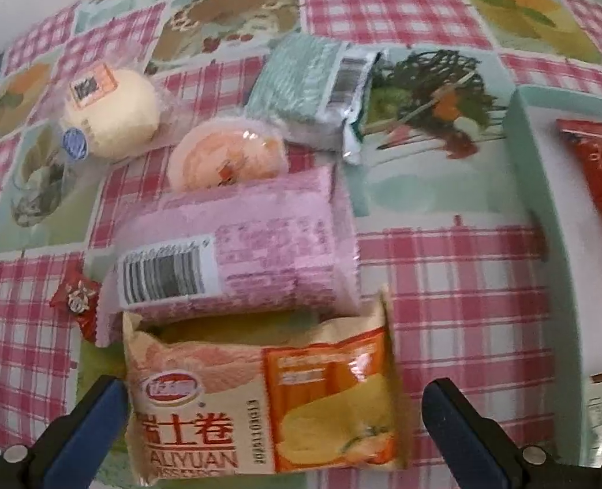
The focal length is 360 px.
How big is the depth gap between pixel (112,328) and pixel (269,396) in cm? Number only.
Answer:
2.6
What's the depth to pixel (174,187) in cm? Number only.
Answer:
13.7
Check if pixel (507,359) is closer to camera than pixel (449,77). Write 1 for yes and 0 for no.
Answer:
1
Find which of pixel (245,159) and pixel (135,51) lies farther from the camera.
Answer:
pixel (135,51)
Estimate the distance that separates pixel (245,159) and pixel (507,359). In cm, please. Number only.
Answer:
13.3
